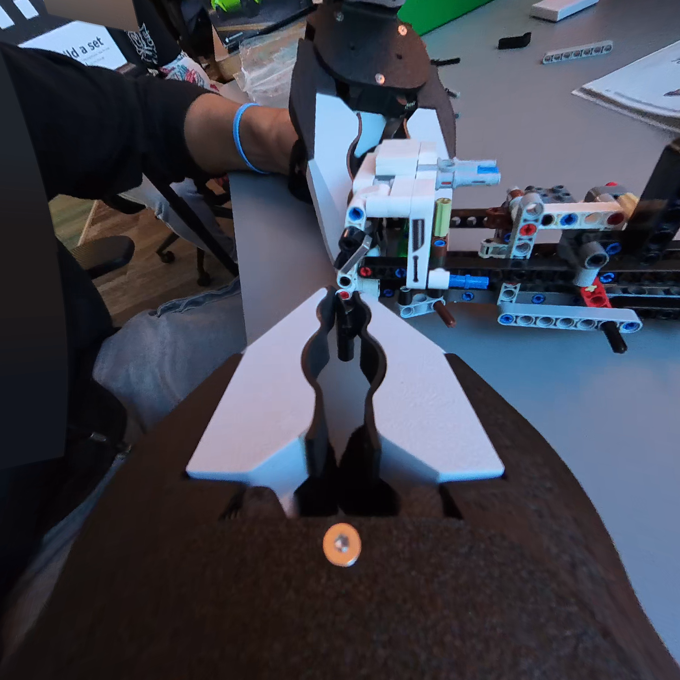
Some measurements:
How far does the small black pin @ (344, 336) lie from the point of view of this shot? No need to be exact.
The depth is 14 centimeters.
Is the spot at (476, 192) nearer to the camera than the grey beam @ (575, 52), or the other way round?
I'd say the spot at (476, 192).
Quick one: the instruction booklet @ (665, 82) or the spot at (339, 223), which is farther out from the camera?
The instruction booklet @ (665, 82) is the farther one.
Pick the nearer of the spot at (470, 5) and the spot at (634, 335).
The spot at (634, 335) is nearer.
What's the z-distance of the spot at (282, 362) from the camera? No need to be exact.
Its depth is about 9 centimeters.
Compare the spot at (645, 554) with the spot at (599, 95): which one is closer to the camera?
Looks like the spot at (645, 554).
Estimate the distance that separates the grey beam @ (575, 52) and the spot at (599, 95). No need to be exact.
About 8 centimeters, straight-line.
